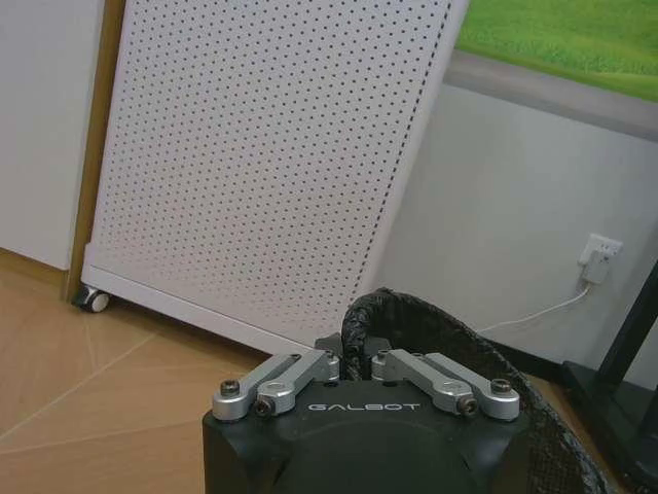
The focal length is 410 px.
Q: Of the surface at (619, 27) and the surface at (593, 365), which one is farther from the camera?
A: The surface at (593, 365).
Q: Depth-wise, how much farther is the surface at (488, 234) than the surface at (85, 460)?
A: 60.8 centimetres.
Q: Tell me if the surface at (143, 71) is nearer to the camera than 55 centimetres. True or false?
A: False.
